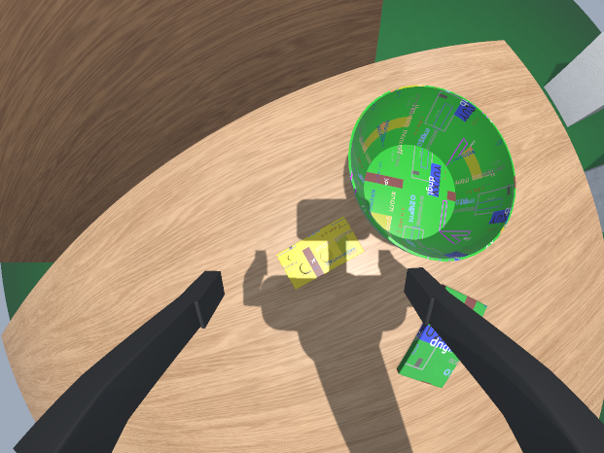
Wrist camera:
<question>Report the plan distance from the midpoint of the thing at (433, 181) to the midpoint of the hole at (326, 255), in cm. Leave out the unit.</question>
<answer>9.8</answer>
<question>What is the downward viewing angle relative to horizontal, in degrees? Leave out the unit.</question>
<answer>80</answer>
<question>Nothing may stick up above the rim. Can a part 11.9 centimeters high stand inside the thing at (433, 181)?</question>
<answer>no</answer>
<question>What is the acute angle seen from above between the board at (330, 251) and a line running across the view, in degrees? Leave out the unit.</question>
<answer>29</answer>
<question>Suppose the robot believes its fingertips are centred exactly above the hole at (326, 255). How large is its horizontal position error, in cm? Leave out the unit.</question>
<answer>1.2</answer>
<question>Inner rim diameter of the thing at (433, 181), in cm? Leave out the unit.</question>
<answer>12.0</answer>
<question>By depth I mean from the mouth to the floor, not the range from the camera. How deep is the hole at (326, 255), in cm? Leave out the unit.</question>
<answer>0.4</answer>
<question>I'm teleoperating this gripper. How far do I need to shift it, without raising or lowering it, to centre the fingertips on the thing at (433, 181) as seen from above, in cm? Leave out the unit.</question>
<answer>10.7</answer>
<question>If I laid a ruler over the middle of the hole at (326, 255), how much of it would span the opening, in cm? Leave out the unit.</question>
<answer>1.1</answer>
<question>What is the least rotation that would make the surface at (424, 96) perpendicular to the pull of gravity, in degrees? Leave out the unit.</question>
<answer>85</answer>
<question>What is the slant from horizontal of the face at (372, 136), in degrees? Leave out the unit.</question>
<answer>78</answer>
